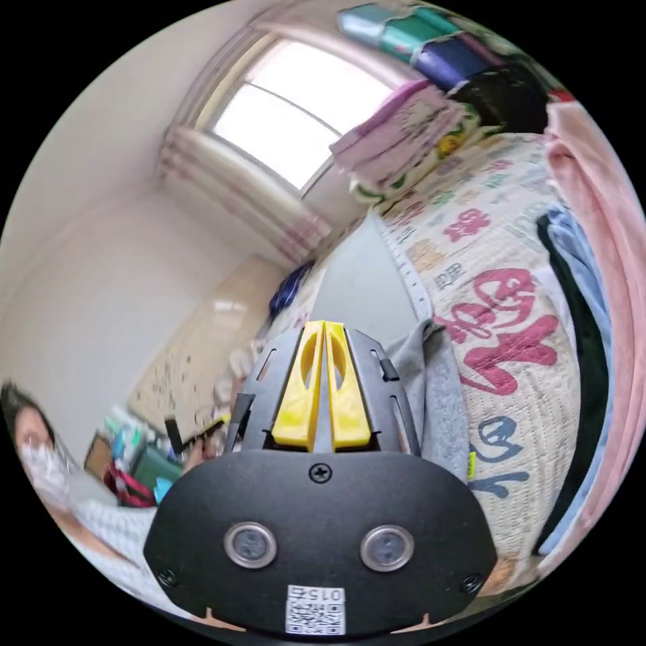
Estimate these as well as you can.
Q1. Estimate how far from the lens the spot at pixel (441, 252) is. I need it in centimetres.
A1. About 48.6 centimetres

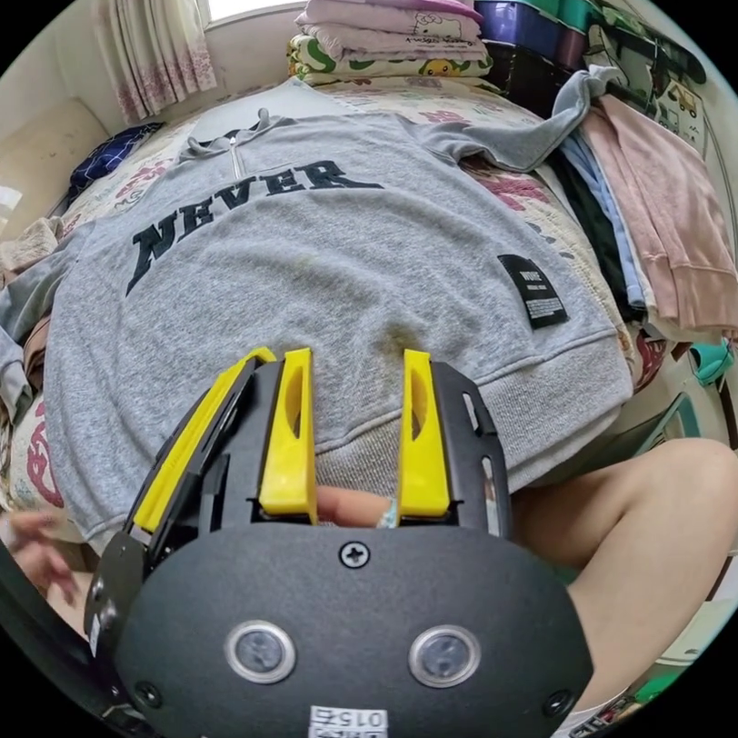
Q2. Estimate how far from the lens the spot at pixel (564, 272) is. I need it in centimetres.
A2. About 25.9 centimetres

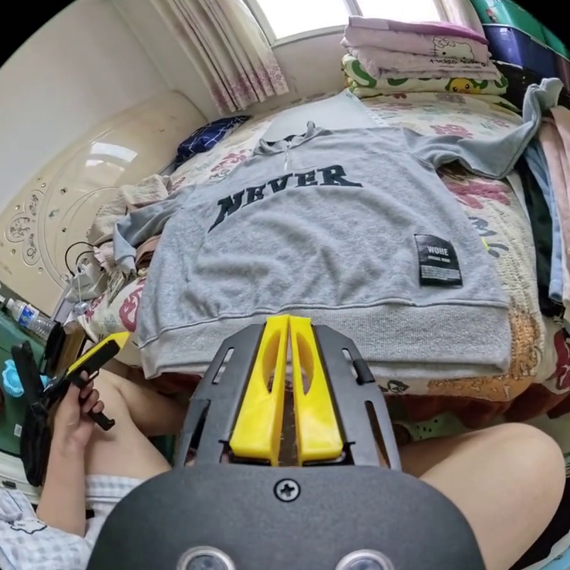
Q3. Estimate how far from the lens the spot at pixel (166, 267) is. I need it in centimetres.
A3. About 54.1 centimetres

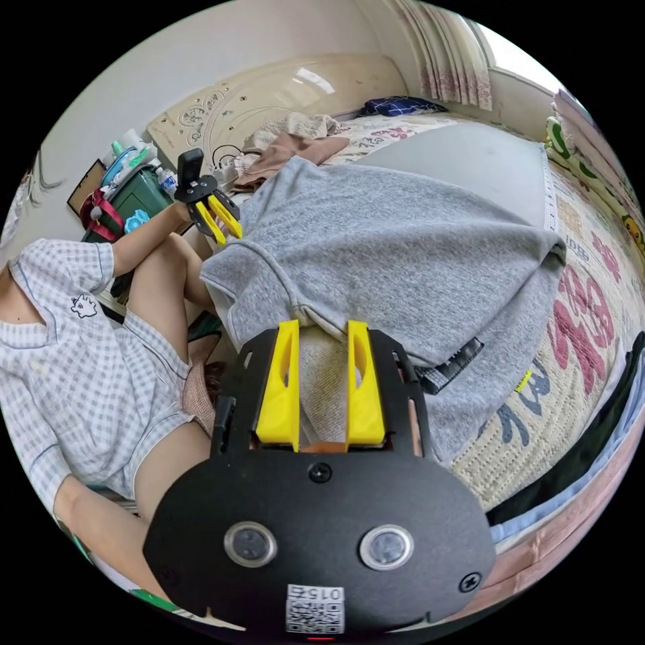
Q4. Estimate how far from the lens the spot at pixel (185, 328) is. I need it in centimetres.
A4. About 57.6 centimetres

